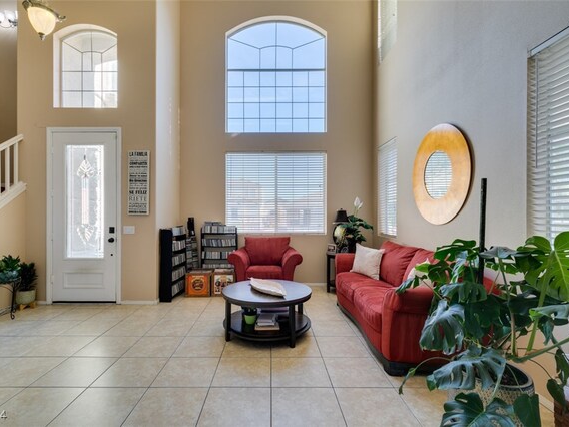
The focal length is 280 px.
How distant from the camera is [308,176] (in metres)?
5.31

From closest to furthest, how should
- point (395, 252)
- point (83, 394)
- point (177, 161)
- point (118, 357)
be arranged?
point (83, 394) → point (118, 357) → point (395, 252) → point (177, 161)

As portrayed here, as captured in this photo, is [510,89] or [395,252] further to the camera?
[395,252]

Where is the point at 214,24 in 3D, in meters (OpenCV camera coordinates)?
(-1.30, -3.50, 5.13)

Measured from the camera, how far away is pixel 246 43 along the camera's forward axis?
17.5 ft

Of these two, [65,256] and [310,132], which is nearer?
[65,256]

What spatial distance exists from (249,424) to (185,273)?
325 cm

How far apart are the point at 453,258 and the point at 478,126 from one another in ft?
5.54

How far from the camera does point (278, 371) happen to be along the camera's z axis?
2.40m

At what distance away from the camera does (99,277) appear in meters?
3.98

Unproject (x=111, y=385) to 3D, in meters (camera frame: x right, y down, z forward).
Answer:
(-1.37, 1.35, 2.14)

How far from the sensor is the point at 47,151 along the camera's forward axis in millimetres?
3947

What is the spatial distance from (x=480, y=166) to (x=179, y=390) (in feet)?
10.4

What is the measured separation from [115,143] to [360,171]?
13.5 feet

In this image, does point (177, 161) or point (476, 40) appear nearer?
point (476, 40)

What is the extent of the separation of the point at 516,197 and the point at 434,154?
1.19 m

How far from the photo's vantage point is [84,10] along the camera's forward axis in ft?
13.2

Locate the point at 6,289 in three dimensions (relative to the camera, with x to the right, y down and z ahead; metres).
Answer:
(-3.76, 1.02, 3.60)

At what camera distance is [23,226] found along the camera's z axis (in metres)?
3.87

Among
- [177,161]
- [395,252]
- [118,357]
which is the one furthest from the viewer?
[177,161]

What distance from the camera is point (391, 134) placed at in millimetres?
4512

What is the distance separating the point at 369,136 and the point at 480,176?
2883 mm

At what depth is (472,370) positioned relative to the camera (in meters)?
1.23
